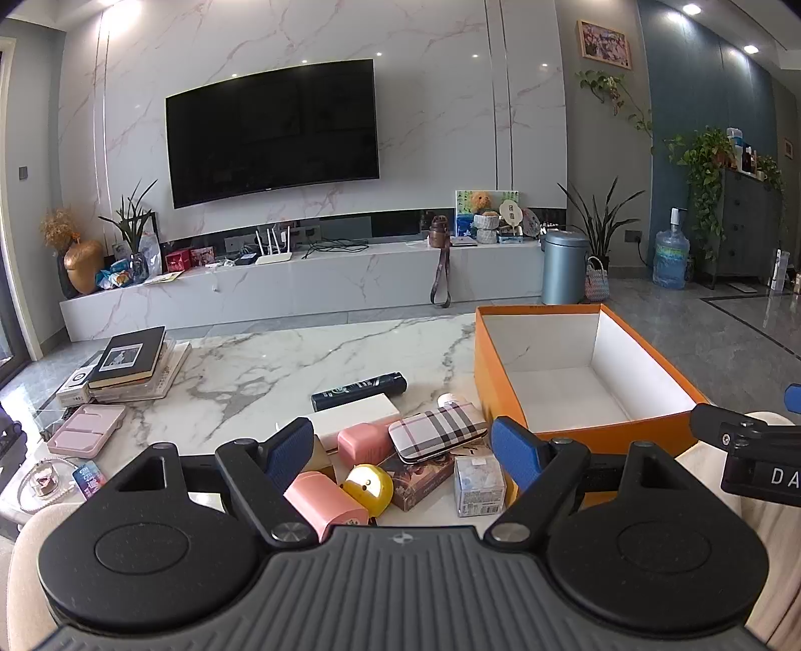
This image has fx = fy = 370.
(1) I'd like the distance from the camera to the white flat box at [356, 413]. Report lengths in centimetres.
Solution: Maybe 45.6 centimetres.
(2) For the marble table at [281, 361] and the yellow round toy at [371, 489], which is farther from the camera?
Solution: My answer is the marble table.
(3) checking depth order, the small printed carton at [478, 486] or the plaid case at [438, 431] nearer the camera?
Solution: The small printed carton is closer.
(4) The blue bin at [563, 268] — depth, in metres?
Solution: It's roughly 1.775 metres from the lens.
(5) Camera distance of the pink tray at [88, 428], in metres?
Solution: Estimated at 0.416 metres.
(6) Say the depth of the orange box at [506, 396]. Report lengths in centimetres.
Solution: I'd estimate 35.3 centimetres.
